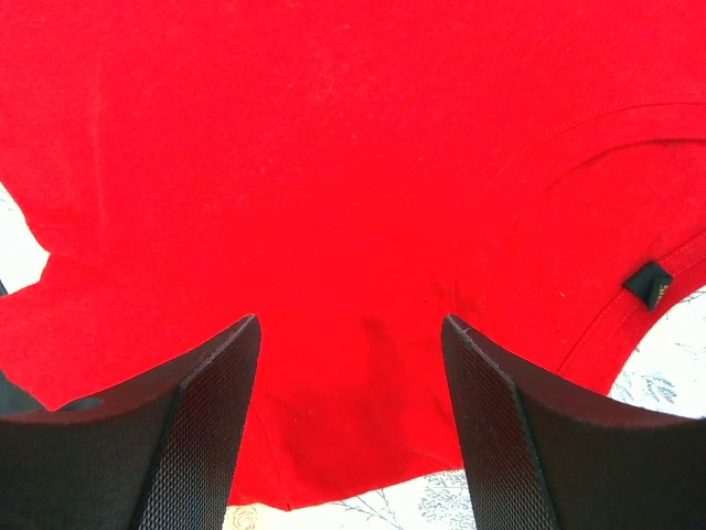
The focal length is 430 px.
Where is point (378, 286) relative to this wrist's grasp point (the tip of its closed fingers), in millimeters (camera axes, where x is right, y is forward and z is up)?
(14, 74, 11)

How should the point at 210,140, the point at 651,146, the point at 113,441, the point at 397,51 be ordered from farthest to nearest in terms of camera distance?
the point at 210,140
the point at 397,51
the point at 651,146
the point at 113,441

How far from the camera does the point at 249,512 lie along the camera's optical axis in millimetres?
244

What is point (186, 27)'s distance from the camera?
243 millimetres

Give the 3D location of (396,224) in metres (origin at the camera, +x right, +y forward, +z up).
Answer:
(0.022, 0.220, 0.023)

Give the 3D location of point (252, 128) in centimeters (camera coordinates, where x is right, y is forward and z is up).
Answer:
(-5.5, 23.6, 7.7)

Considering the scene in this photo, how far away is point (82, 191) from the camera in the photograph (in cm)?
25.8

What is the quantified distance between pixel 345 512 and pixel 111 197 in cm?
22.3

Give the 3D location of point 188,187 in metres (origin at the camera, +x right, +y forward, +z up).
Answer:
(-0.093, 0.244, 0.047)

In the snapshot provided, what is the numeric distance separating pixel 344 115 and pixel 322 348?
0.401 ft

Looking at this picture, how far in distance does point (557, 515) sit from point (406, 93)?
0.647 feet

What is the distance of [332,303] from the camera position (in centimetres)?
22.8

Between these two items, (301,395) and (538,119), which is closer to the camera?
(538,119)

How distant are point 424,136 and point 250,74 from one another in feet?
0.333

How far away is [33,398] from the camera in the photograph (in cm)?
26.0

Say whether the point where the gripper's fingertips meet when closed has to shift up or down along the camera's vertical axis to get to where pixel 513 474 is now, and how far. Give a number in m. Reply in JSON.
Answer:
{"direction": "down", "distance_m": 0.021}

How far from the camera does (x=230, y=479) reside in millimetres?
116

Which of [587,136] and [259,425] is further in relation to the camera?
[259,425]

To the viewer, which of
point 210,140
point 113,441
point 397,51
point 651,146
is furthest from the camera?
point 210,140

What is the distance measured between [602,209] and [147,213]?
0.240 meters

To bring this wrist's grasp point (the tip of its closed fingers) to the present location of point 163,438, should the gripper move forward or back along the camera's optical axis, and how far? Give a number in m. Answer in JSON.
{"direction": "back", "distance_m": 0.073}

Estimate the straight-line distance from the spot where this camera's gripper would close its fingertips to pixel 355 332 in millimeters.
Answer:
78

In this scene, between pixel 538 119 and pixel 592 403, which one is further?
pixel 538 119

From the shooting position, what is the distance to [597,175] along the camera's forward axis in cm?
20.0

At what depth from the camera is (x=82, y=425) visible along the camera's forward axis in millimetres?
55

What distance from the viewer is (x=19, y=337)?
0.816 feet

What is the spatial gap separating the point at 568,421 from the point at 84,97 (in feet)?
0.990
